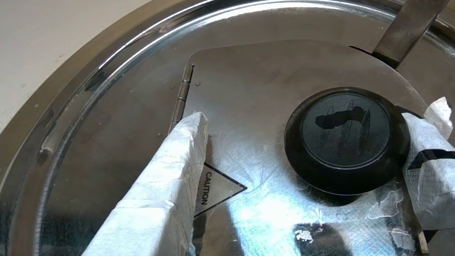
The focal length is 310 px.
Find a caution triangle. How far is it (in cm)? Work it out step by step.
Pixel: (215, 187)
Opposite edges: (202, 214), (225, 175)
Span in the image = √((225 − 202)² + (214 − 175)²) = 45 px
True span ≈ 1.7 cm
Depth = focal length × true span / span in the image = 310 × 1.7 / 45 = 11.7 cm
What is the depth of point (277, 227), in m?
0.110
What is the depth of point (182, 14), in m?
0.185
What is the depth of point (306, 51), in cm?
14.7
